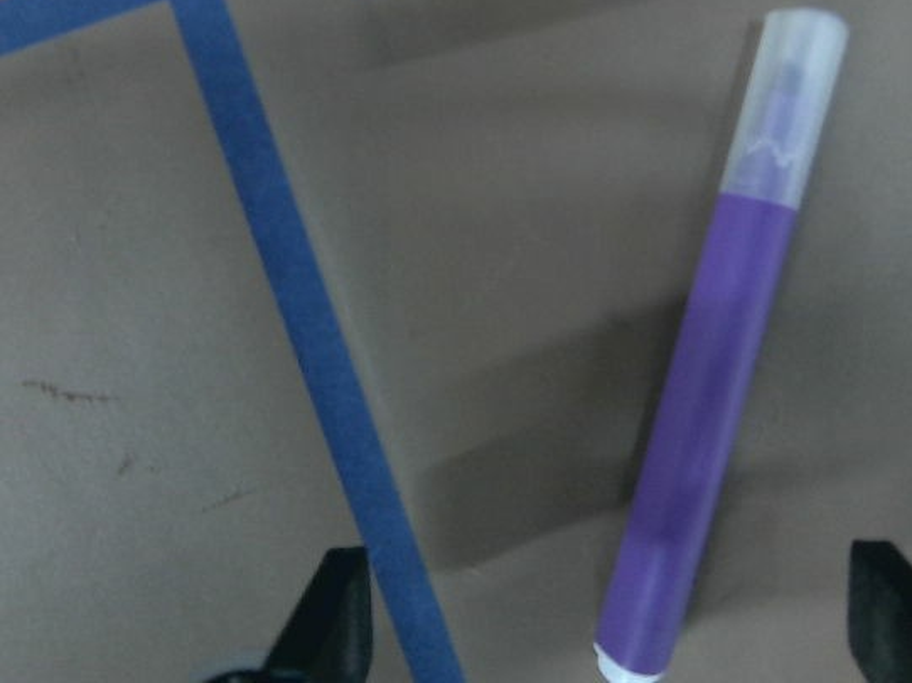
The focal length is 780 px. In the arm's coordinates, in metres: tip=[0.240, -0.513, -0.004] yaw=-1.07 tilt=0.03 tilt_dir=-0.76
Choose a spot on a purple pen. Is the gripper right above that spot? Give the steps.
Purple pen: at (803, 41)
Spot straight below the gripper: (604, 560)
Gap right in the picture ≈ 0.037 m
Gap up in the picture ≈ 0.104 m
Picture right, in the arm's axes = (cos(yaw), sin(yaw)) = (cos(-1.07), sin(-1.07)) = (0.480, -0.877)
Picture up, in the arm's axes = (-sin(yaw), cos(yaw)) = (0.877, 0.480)
Move = gap right × picture right + gap up × picture up = 0.037 × (0.480, -0.877) + 0.104 × (0.877, 0.480) = (0.109, 0.017) m
Target = tip + move = (0.240, -0.513) + (0.109, 0.017) = (0.349, -0.496) m
Length of the move = √(0.109² + 0.017²) = 0.110 m
Lined up (within 0.02 m)? 0.110 ≥ 0.02, so no
